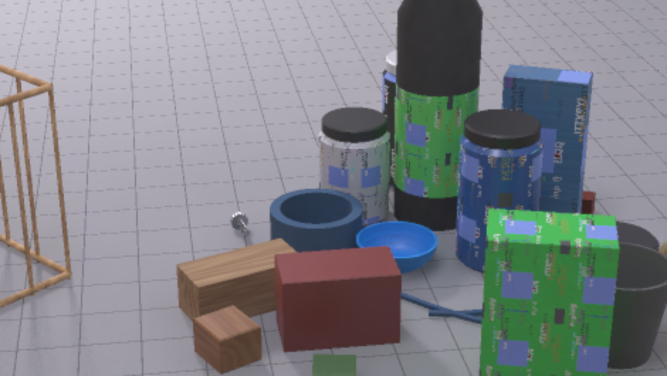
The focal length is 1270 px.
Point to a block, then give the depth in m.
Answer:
(232, 280), 1.192 m

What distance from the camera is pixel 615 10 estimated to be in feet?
6.939

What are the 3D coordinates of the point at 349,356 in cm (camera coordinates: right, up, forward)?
(1.4, -14.8, 111.6)

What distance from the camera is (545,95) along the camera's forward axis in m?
1.321

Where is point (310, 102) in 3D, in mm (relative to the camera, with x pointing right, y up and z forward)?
(-32, 116, 1740)

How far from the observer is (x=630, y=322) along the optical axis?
3.643 feet

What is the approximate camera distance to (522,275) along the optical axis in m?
1.020

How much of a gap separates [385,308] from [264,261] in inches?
5.31

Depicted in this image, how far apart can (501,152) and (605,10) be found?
0.957m

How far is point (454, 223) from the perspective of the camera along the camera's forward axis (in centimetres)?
138.7

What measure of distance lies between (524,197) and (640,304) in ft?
0.650

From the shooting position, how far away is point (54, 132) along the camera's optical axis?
122.0cm

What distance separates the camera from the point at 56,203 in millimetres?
1451

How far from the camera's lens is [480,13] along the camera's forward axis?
51.69 inches
